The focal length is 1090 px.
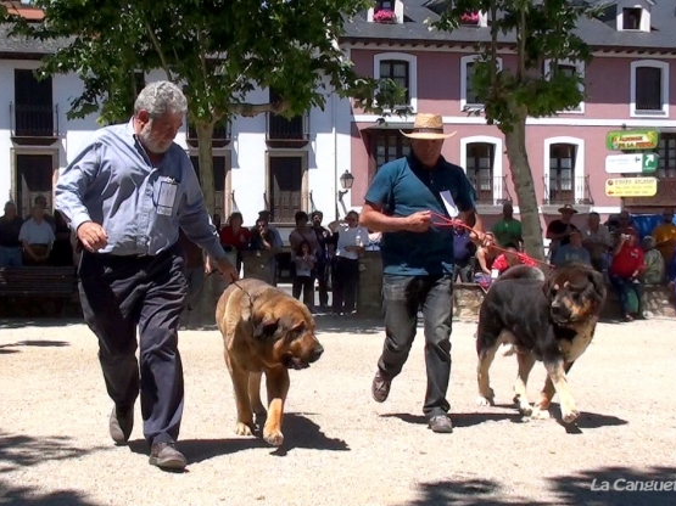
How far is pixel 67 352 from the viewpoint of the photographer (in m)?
12.0

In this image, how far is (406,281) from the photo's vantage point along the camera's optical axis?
7.42 m

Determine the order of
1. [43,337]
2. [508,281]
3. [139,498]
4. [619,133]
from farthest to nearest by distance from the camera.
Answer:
[619,133] > [43,337] > [508,281] > [139,498]

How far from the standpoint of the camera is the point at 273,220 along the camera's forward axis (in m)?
38.6

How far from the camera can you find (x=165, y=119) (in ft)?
19.4

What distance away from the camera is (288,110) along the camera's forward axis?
1738 centimetres

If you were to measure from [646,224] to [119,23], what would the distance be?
454 inches

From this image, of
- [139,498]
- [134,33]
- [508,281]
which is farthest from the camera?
[134,33]

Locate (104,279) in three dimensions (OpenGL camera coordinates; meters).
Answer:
(-1.30, -0.15, -6.08)

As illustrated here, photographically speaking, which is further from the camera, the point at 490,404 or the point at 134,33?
the point at 134,33

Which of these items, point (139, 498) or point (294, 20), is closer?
point (139, 498)

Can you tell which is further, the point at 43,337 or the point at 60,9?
the point at 60,9

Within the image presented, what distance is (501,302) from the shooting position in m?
7.95

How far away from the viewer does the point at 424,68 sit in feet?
131

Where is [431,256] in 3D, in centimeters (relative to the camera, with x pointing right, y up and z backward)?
(64, -2, -743)

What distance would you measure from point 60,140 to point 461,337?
2631cm

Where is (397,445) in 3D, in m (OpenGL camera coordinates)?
(0.36, -1.18, -6.65)

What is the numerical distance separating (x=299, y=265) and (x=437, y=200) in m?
10.7

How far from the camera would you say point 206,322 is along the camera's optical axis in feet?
53.2

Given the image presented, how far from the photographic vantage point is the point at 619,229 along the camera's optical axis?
1846 centimetres

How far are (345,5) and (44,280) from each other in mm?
6201

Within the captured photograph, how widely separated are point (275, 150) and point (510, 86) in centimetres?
2112

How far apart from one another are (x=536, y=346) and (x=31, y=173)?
3265 centimetres
